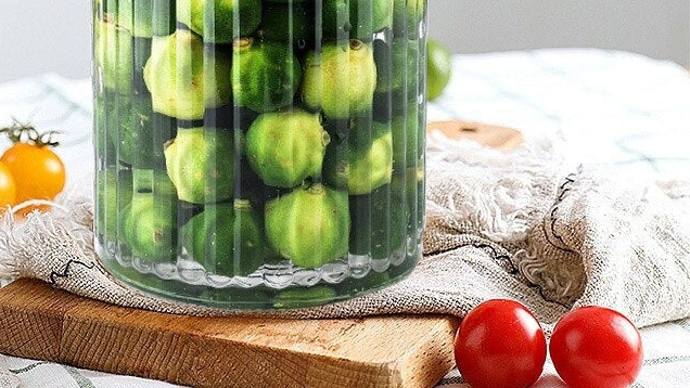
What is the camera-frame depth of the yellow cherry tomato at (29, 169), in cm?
97.9
